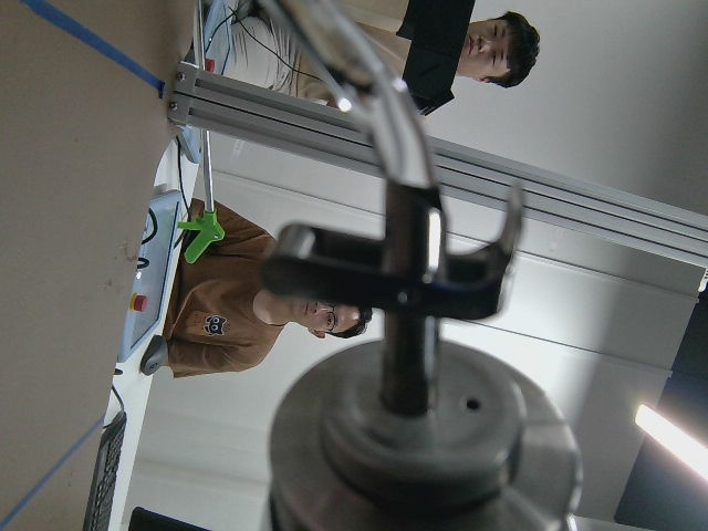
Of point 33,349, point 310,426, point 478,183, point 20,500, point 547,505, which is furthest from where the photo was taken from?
point 478,183

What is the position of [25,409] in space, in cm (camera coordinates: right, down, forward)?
(-27.0, 12.0, 41.8)

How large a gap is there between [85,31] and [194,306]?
1.270m

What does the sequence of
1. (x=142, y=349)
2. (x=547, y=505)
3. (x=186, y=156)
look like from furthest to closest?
(x=142, y=349)
(x=186, y=156)
(x=547, y=505)

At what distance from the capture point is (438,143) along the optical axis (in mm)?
601

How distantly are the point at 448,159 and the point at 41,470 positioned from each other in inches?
20.90

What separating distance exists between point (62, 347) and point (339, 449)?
15.70 inches

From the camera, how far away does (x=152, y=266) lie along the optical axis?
95.7 cm

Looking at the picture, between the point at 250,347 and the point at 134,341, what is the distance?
27.34 inches

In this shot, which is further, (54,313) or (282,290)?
(54,313)

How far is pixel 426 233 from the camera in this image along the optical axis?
14.7 centimetres

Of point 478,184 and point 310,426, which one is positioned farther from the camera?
point 478,184

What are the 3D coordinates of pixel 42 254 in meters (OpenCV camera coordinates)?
(-0.233, -0.007, 0.380)

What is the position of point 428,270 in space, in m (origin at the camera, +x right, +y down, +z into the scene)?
(0.021, 0.002, 0.149)

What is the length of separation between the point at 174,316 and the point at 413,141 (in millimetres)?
1509

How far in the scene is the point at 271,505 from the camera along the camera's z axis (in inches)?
6.73

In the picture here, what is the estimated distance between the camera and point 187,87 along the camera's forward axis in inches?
22.19

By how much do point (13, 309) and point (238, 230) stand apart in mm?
1274

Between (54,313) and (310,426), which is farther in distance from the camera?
(54,313)

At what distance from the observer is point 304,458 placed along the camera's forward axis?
0.161 metres

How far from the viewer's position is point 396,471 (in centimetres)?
14.8

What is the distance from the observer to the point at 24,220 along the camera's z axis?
0.344 metres

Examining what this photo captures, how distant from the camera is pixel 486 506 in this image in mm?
149
